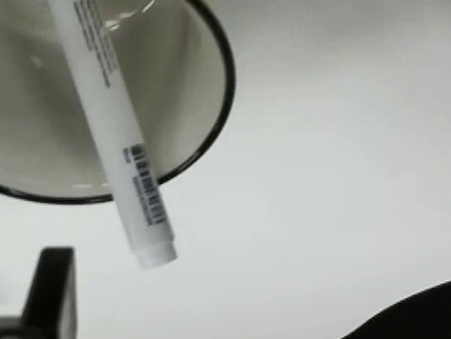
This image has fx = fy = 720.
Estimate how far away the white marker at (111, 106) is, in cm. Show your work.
Real size ~ 1.5 cm
Endpoints: (84, 116), (130, 101)
Size in pixels = sqrt((130 - 84)**2 + (116 - 101)**2) = 48 px
Depth = focal length * real size / size in pixels = 720 * 1.5 / 48 = 22.5 cm
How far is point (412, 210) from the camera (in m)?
0.402
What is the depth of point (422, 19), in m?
0.301
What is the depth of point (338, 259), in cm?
43.3
